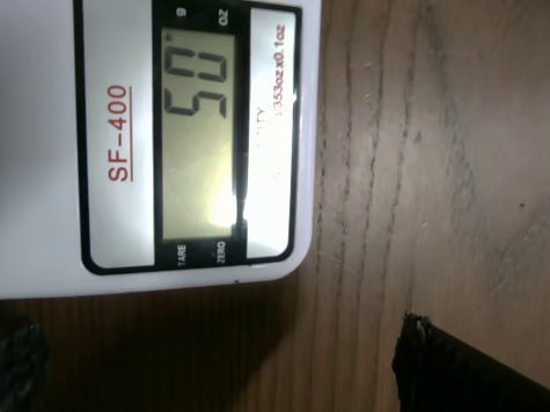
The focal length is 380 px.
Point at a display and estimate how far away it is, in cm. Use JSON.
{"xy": [197, 52], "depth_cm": 9.3}
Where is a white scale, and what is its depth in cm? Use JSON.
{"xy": [115, 179], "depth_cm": 9.0}
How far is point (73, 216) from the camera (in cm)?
8.9
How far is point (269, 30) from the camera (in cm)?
9.7
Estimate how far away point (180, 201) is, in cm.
9.6
